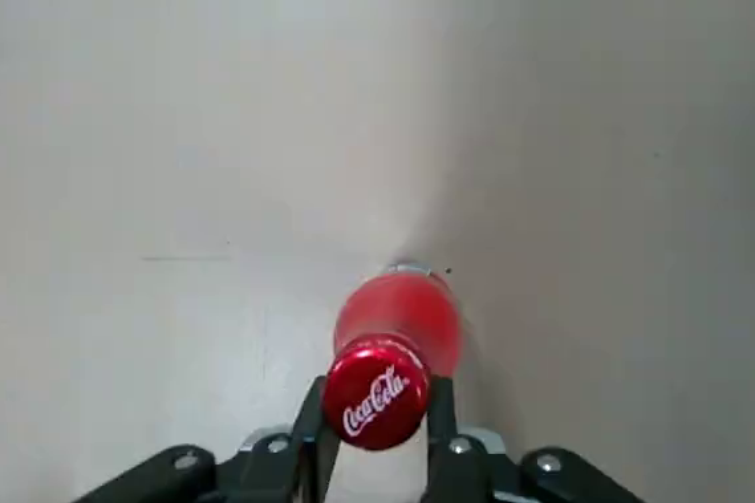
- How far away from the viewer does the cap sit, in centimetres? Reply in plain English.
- In camera coordinates, the cap has a depth of 12.8 centimeters.
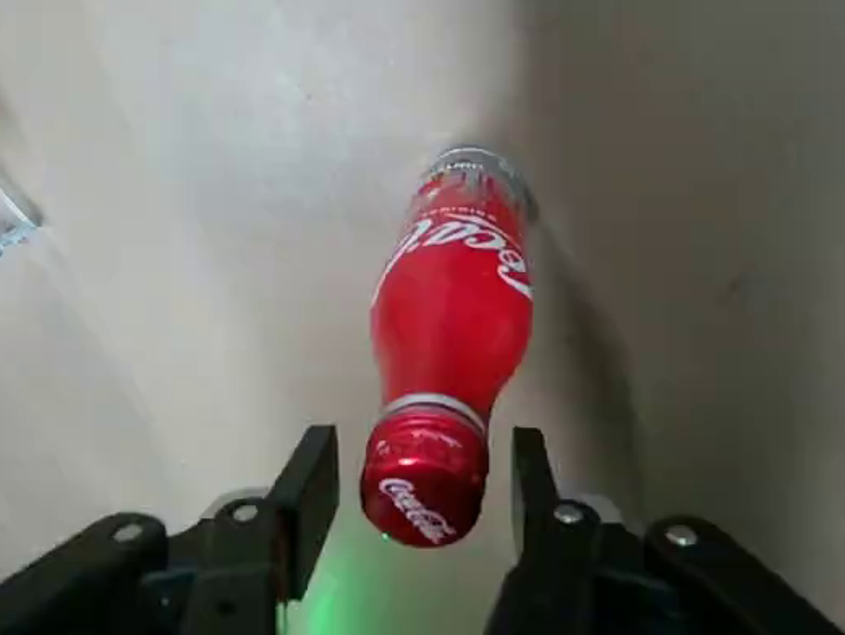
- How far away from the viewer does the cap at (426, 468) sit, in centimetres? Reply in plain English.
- In camera coordinates, the cap at (426, 468) has a depth of 13.1 centimeters.
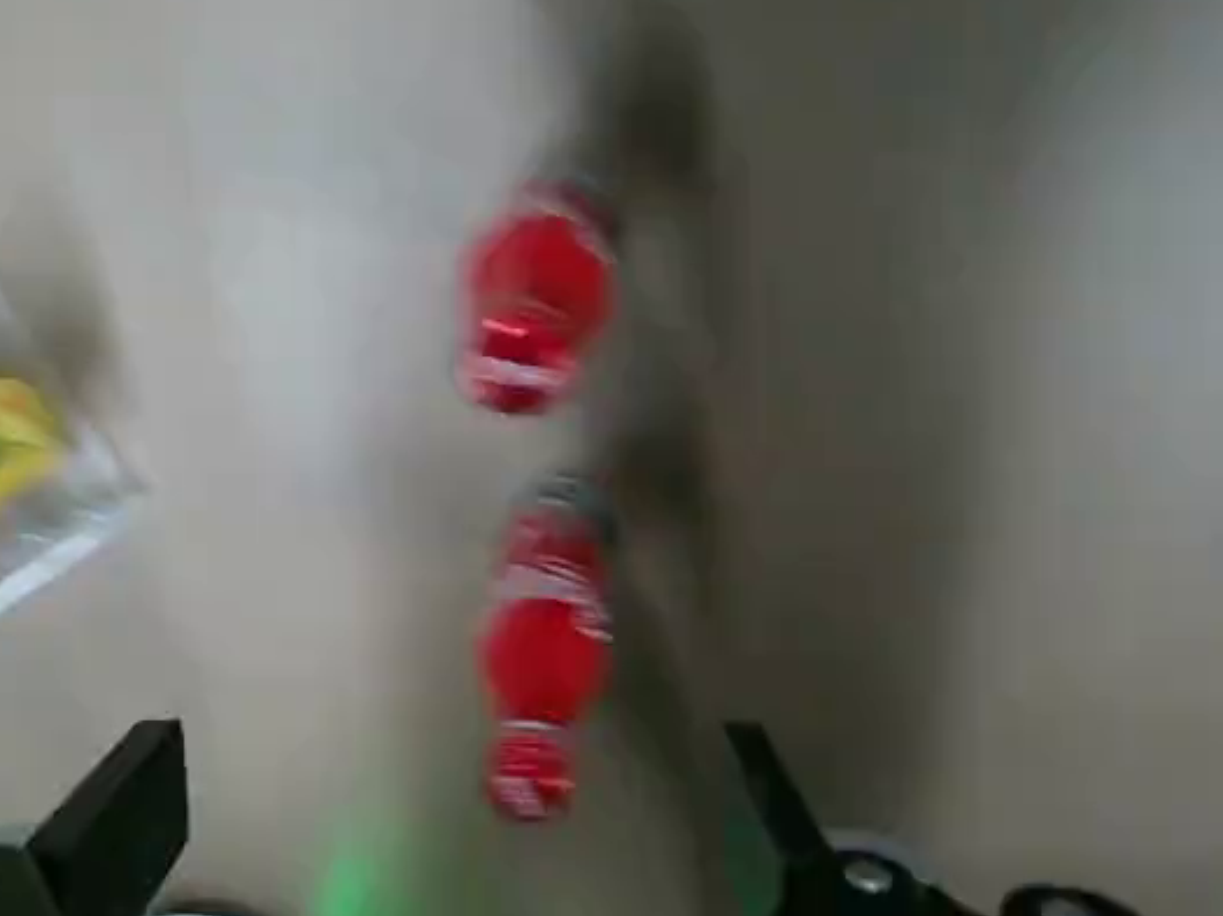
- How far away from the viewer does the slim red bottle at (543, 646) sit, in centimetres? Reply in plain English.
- In camera coordinates, the slim red bottle at (543, 646) has a depth of 35.0 centimeters.
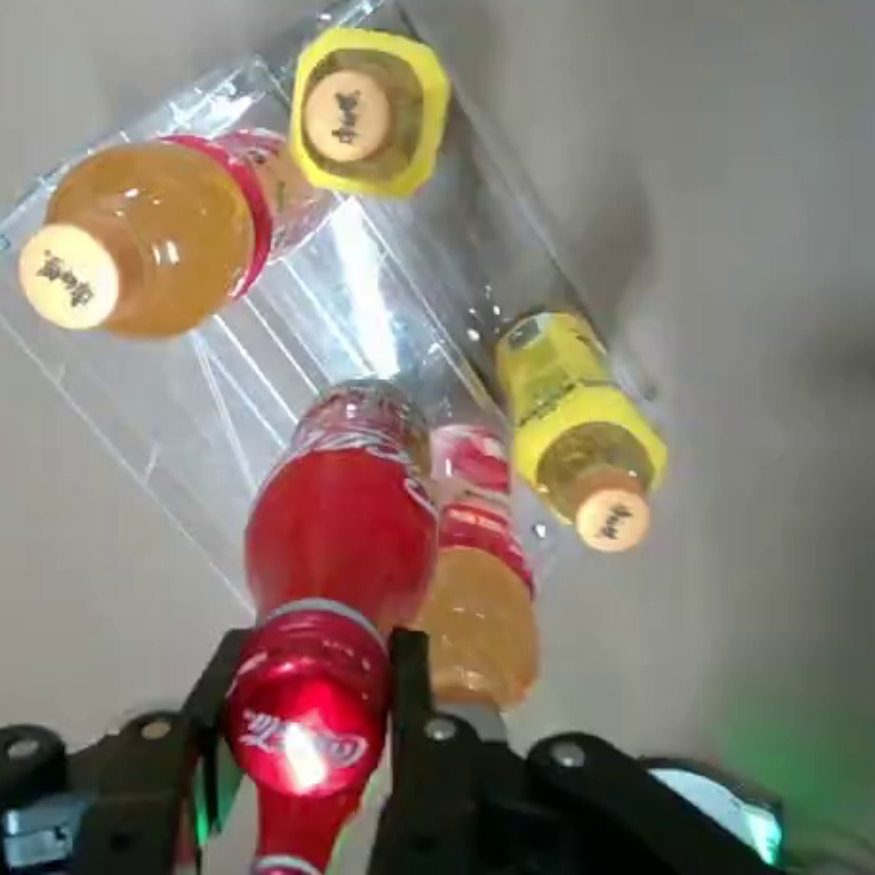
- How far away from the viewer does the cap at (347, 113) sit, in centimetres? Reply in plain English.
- In camera coordinates, the cap at (347, 113) has a depth of 24.3 centimeters.
